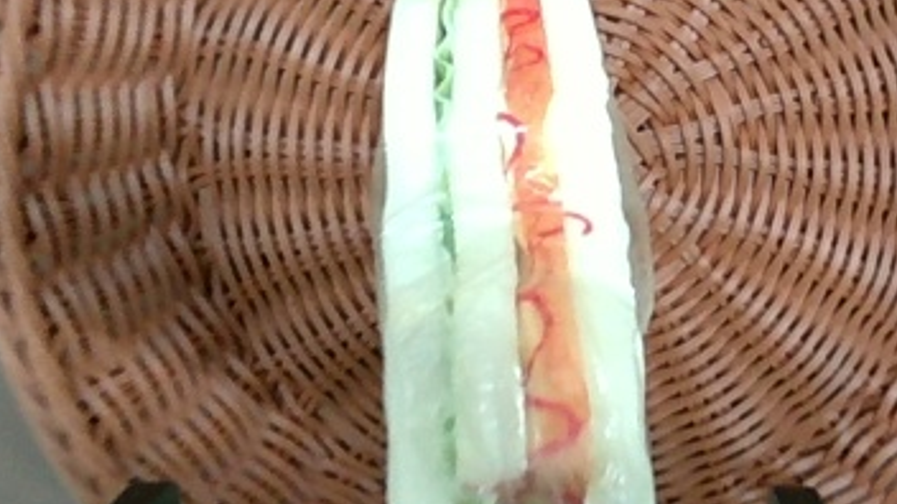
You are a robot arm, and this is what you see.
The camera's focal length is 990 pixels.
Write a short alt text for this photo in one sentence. A wrapped sandwich with pale bread and an orange-red filling rests in a brown woven basket.
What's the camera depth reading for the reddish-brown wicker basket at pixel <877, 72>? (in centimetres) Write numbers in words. Twenty-seven centimetres
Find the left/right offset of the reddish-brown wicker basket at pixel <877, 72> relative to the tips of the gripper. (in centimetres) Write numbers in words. Right: ten centimetres
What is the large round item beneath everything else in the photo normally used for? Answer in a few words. Holding or carrying things
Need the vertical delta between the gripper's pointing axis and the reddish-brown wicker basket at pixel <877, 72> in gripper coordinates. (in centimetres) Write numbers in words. Up: six centimetres
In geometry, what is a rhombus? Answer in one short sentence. A rhombus is a four-sided shape whose sides are all the same length.
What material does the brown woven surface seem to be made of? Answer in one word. Wicker
